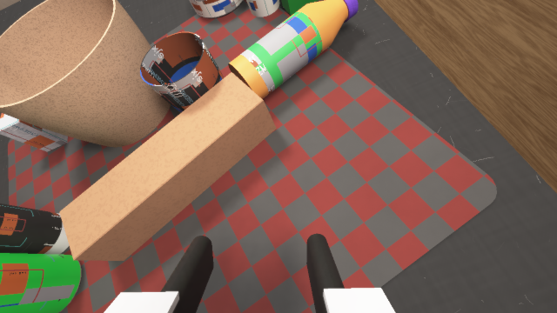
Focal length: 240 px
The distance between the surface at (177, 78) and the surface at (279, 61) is 4.7 inches.
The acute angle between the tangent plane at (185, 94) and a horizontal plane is 89°.
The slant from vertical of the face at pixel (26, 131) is 0°.
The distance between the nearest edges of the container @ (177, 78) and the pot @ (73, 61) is 0.5 inches.
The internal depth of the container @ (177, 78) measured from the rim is 2.7 inches.
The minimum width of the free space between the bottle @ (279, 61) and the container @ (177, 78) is 0.4 inches.
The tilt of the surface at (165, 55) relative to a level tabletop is 89°.
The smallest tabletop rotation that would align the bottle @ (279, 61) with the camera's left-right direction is 38°.
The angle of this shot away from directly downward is 27°.
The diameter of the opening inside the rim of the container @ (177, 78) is 2.5 inches.
